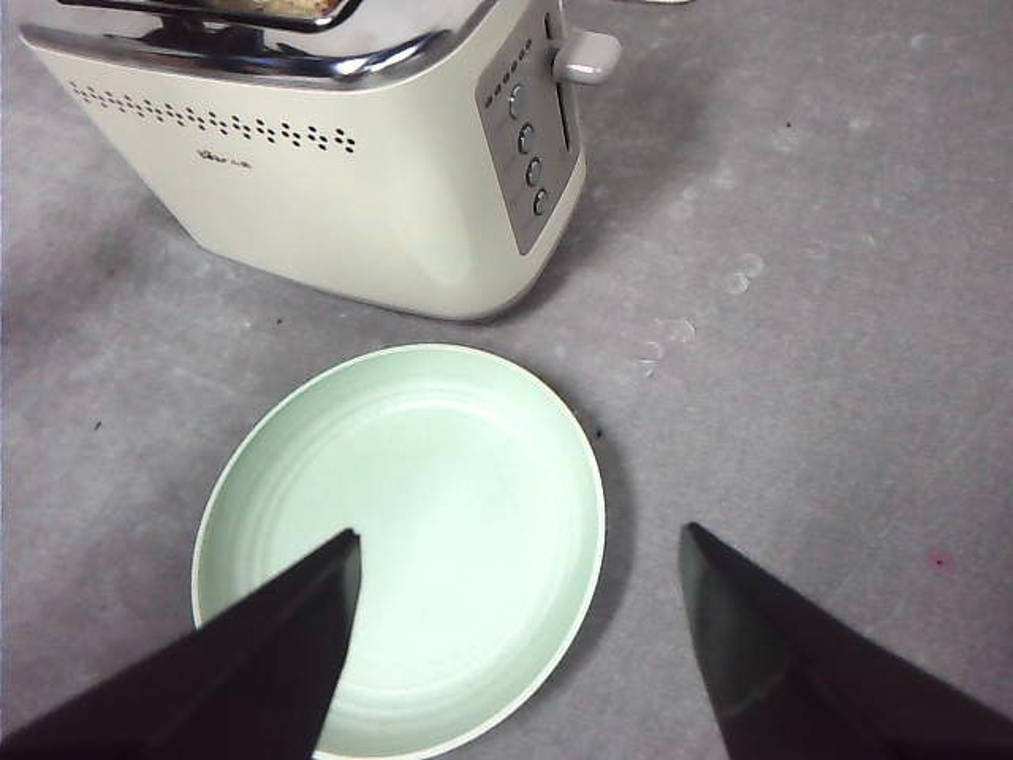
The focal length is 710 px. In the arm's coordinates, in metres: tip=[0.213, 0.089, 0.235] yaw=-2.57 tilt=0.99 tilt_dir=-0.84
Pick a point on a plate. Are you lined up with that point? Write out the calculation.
Plate: at (413, 524)
Where the gripper would land if lowered vertically: (637, 741)
Gap right in the image ≈ -0.104 m
Gap up in the image ≈ 0.098 m
Image right, in the arm's axes = (cos(yaw), sin(yaw)) = (cos(-2.57), sin(-2.57)) = (-0.841, -0.541)
Image up, in the arm's axes = (-sin(yaw), cos(yaw)) = (0.541, -0.841)
Move = gap right · image right + gap up · image up = -0.104 · (-0.841, -0.541) + 0.098 · (0.541, -0.841) = (0.140, -0.026) m
Goal = tip + move = (0.213, 0.089) + (0.140, -0.026) = (0.353, 0.063) m
Distance to move = √(0.140² + (-0.026)²) = 0.142 m
Lined up (within 0.02 m)? 0.142 ≥ 0.02, so no
